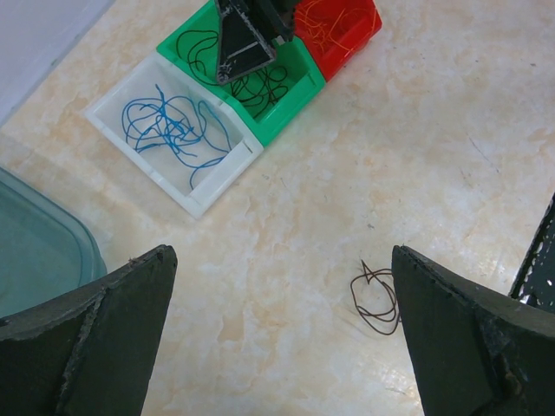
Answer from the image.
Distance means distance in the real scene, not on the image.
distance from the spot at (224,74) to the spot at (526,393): 39.4 centimeters
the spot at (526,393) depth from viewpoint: 6.6 centimeters
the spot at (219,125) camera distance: 48.1 centimeters
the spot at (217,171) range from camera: 44.6 centimeters
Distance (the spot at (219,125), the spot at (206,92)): 5.2 centimeters
